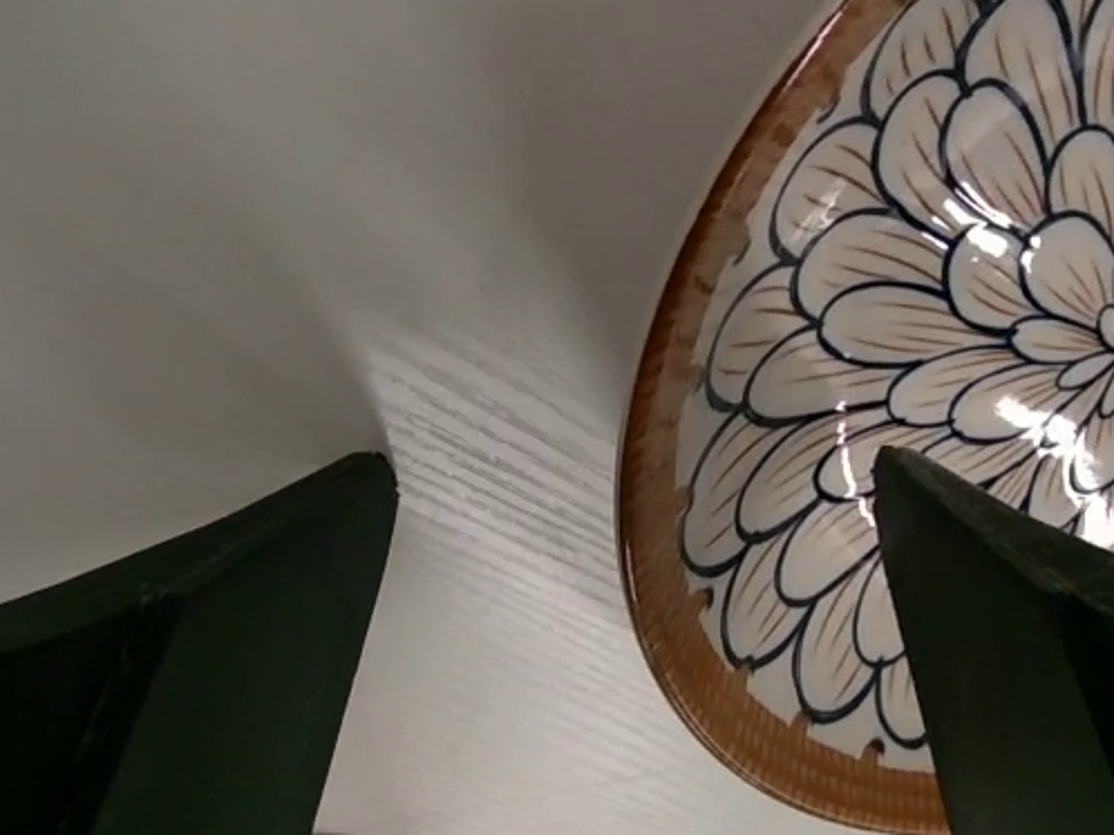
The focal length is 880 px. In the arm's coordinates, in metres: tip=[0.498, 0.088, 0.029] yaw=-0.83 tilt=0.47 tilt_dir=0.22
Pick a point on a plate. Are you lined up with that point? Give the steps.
Plate: pixel (1059, 314)
Spot straight below the gripper: (627, 464)
Error right in the picture: about 0.081 m
Error up in the picture: about 0.018 m
Picture right, in the arm's axes = (cos(yaw), sin(yaw)) = (cos(-0.83), sin(-0.83)) = (0.675, -0.738)
Picture up, in the arm's axes = (-sin(yaw), cos(yaw)) = (0.738, 0.675)
Move = error right * picture right + error up * picture up = 0.081 * (0.675, -0.738) + 0.018 * (0.738, 0.675) = (0.068, -0.048) m
Goal = tip + move = (0.498, 0.088) + (0.068, -0.048) = (0.566, 0.040) m
Distance to move = sqrt(0.068^2 + (-0.048)^2) = 0.083 m
Lined up (within 0.02 m)? 0.083 >= 0.02, so no
